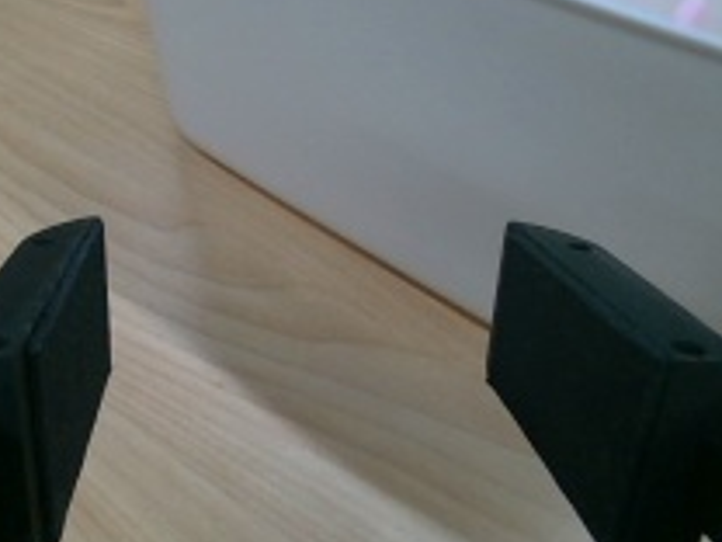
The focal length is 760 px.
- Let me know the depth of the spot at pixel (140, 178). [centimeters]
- Around 32.5cm
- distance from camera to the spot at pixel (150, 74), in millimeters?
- Around 365mm
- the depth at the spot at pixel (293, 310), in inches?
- Around 11.5in
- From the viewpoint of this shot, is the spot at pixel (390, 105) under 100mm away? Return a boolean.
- False
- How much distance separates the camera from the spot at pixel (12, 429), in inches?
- Around 2.7in
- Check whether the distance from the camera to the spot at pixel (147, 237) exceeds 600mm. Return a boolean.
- False
